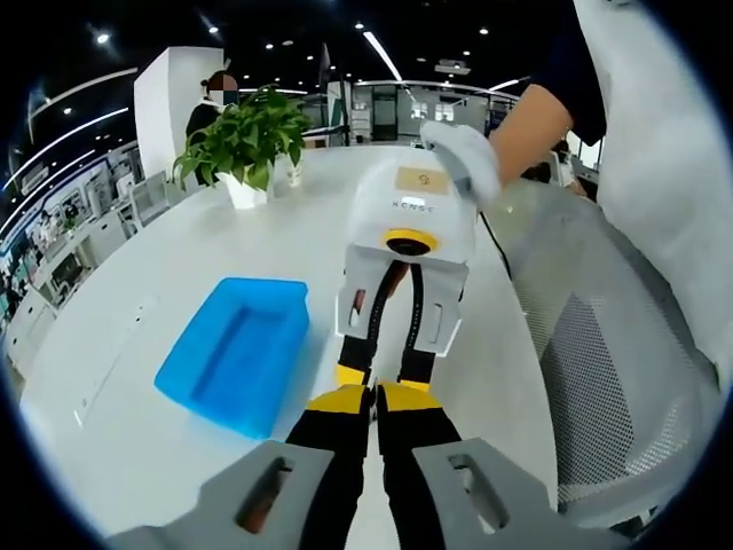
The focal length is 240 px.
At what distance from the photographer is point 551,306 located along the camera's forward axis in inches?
10.17

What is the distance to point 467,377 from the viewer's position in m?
0.21

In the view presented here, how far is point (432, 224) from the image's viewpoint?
10.5 centimetres

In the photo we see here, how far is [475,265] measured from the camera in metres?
0.36

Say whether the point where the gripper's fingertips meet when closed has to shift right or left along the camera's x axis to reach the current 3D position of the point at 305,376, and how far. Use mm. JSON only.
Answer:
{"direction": "left", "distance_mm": 69}

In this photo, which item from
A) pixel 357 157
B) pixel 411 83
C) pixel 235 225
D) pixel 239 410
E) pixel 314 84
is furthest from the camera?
pixel 411 83

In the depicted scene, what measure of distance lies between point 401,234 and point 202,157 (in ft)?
2.00

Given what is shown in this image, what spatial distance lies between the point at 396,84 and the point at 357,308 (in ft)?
20.70

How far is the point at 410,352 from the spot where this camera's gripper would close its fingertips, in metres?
0.04

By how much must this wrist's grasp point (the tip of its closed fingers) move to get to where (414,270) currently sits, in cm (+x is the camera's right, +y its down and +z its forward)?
(2.6, -6.2, 5.0)

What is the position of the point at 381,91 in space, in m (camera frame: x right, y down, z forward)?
(0.254, -4.446, 4.592)

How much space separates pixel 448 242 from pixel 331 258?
0.952ft

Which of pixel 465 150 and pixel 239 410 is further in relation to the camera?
pixel 239 410

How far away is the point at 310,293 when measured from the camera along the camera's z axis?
0.32m

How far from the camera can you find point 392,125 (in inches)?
200.00

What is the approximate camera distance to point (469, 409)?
18.3 centimetres

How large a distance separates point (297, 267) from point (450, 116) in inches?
243.25

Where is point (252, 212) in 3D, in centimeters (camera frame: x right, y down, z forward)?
(-32.1, -17.0, 58.3)

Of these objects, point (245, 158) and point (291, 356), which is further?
point (245, 158)

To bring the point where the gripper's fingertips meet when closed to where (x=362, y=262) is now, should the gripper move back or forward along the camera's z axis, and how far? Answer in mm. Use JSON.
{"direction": "forward", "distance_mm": 53}

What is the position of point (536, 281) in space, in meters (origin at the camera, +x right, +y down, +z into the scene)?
(0.243, 0.008, 0.297)

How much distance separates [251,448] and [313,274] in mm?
254

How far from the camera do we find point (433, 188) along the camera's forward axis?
0.10m

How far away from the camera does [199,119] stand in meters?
0.92

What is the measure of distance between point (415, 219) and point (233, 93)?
5.483ft

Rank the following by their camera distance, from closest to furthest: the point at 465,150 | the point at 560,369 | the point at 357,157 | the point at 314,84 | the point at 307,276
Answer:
the point at 465,150 < the point at 560,369 < the point at 307,276 < the point at 357,157 < the point at 314,84
